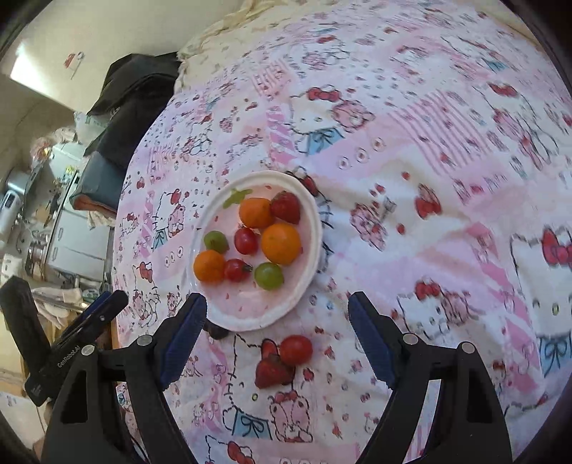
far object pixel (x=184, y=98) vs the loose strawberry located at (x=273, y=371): Pixel (x=184, y=98).
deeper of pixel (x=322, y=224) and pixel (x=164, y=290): Pixel (x=164, y=290).
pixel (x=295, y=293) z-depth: 20.6cm.
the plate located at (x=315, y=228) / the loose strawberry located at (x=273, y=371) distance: 14.6cm.
